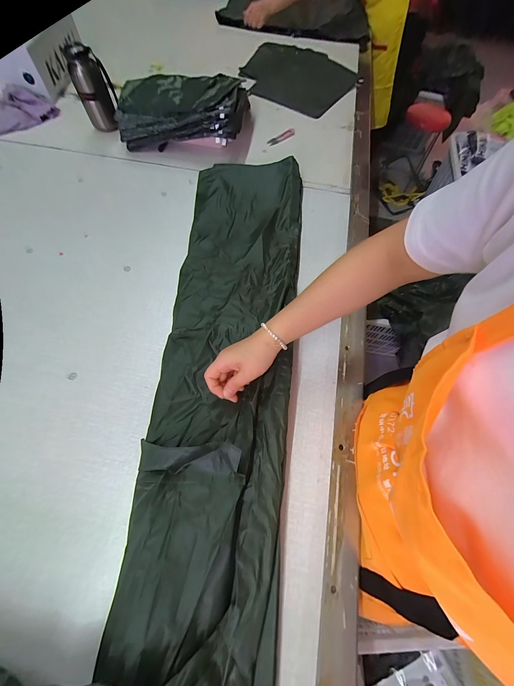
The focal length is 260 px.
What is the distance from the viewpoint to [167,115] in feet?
2.242

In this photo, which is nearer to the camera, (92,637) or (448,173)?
(92,637)

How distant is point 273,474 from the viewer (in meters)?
0.369

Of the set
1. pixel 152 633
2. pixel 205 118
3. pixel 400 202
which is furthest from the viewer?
pixel 400 202

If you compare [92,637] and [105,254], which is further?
[105,254]

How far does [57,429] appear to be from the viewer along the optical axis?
0.420 m

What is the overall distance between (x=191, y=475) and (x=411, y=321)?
38.13 inches

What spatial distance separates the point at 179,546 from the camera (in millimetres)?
321

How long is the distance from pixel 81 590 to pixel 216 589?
0.186 metres

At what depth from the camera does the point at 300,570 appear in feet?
1.174

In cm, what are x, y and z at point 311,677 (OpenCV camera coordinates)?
(6.5, 40.2, 31.7)

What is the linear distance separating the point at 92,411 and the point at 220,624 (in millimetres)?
339

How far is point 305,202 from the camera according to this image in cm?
64.6

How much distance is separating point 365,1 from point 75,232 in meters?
1.580

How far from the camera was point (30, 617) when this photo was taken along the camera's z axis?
1.089 feet

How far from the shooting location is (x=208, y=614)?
309mm

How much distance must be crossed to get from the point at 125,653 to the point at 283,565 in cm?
19.5

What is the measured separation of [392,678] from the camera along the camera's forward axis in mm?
749

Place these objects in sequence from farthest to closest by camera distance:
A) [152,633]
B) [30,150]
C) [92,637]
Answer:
[30,150], [92,637], [152,633]

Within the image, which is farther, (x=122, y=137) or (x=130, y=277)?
(x=122, y=137)

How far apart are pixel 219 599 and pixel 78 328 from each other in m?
0.477

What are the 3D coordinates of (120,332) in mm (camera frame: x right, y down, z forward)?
(-260, -21, 503)

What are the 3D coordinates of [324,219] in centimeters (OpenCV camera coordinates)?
(16.6, -30.2, 64.5)
